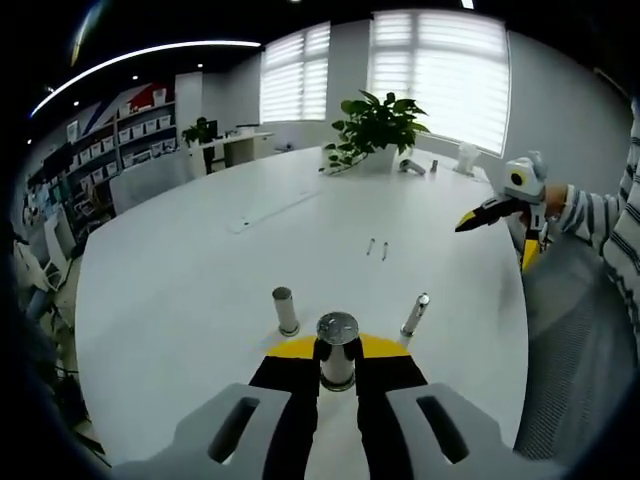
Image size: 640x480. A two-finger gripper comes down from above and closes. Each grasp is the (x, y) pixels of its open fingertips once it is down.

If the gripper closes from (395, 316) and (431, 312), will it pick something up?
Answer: Yes

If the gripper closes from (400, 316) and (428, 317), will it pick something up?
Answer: Yes

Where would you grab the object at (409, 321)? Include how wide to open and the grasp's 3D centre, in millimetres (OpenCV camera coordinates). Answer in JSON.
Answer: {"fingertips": [[402, 310], [428, 323]], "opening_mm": 35, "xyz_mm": [93, 82, 217]}

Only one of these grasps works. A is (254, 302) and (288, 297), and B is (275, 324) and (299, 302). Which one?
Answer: B

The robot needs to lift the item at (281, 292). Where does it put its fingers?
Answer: [[267, 314], [303, 308]]

